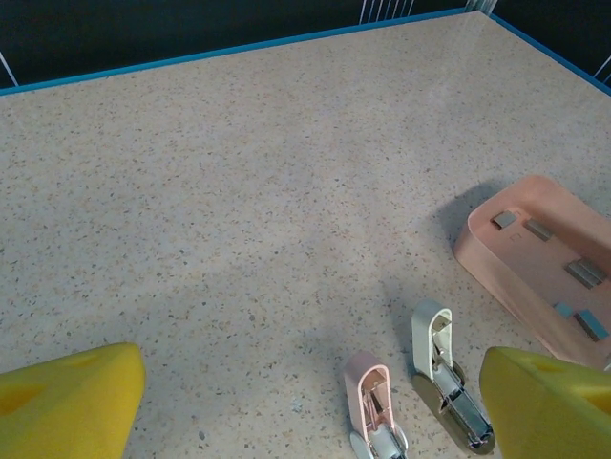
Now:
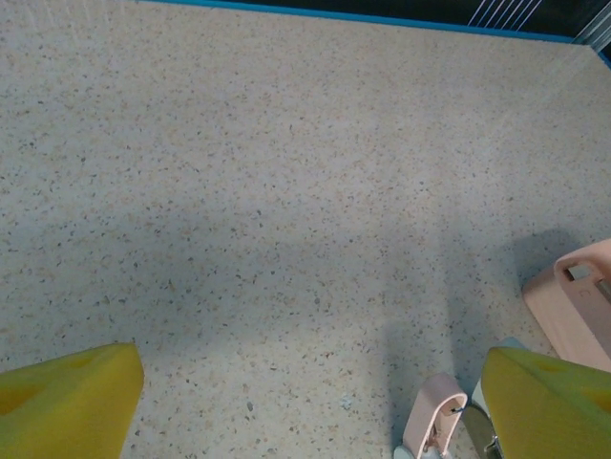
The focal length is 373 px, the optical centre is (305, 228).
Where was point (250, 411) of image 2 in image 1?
[203, 440]
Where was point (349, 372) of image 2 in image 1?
[295, 376]
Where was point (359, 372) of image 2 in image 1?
[305, 373]
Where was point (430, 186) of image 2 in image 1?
[345, 181]
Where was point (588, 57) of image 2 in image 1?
[480, 21]
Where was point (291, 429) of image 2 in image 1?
[246, 446]
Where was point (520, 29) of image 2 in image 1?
[410, 13]
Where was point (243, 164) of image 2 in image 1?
[160, 211]
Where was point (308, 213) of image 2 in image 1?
[230, 239]
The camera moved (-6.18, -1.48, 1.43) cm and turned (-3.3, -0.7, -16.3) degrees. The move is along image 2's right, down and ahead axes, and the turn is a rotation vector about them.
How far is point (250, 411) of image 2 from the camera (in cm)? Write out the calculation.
In image 1: (203, 440)
Lens distortion: small
With the camera's turn undone = (203, 440) rotated by (3.3, 0.7, 16.3) degrees = (160, 377)
Parallax in x = 160 - 250 = -90 px
Pixels from centre = 160 - 305 = -145 px
Depth = (focal length * move right - pixels from centre * move ahead) / parallax = (373 * (-6.18) - (-145) * 1.43) / (-90) = (-2305.14 - (-207.35)) / (-90) = -2097.79 / (-90) = 23.3 cm
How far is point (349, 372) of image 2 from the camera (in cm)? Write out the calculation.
In image 1: (295, 376)
Lens distortion: small
With the camera's turn undone = (295, 376) rotated by (3.3, 0.7, 16.3) degrees = (262, 344)
Parallax in x = 262 - 349 = -87 px
Pixels from centre = 262 - 305 = -43 px
Depth = (focal length * move right - pixels from centre * move ahead) / parallax = (373 * (-6.18) - (-43) * 1.43) / (-87) = (-2305.14 - (-61.49)) / (-87) = -2243.65 / (-87) = 25.8 cm
